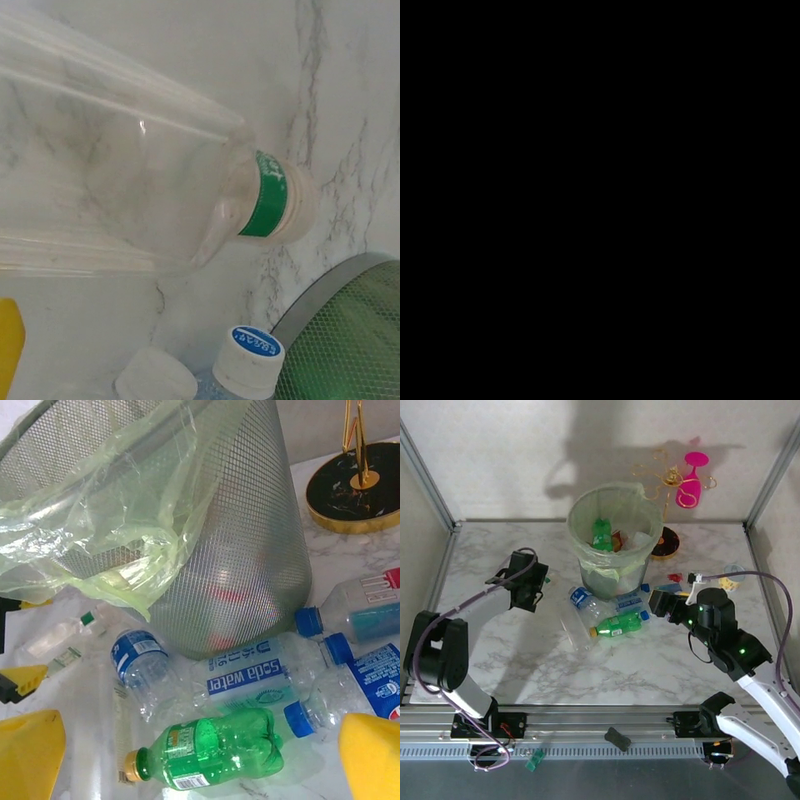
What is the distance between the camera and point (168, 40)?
14.8cm

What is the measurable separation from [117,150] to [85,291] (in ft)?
0.20

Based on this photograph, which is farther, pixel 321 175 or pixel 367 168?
pixel 367 168

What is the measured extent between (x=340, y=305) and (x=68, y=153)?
0.18 metres

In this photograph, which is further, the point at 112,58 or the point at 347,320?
the point at 347,320

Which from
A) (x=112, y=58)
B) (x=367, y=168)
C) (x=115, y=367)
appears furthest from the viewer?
(x=367, y=168)

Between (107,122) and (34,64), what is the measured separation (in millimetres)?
31

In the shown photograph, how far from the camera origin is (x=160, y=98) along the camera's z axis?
0.502 ft

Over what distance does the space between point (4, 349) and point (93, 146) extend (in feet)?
0.25

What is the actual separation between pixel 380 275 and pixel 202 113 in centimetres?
16.9

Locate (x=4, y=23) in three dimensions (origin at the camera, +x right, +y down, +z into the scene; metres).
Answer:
(-0.059, -0.053, 0.117)

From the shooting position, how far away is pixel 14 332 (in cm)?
9.4

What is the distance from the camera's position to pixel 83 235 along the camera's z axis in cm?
15.2

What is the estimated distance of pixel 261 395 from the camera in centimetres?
17.5

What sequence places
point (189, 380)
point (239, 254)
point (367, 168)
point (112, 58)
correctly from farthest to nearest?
point (367, 168) → point (239, 254) → point (189, 380) → point (112, 58)

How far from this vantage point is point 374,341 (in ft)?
0.69

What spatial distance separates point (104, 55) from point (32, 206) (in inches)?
2.33

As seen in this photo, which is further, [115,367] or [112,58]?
[115,367]

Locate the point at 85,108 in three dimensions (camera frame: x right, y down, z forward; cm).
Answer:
(-4.1, -3.2, 13.8)

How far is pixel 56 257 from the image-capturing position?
0.15 meters

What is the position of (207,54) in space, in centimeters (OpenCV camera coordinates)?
(0.3, -6.0, 15.9)

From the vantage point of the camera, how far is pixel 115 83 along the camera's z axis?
0.463 ft

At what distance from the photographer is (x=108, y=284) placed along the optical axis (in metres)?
0.17
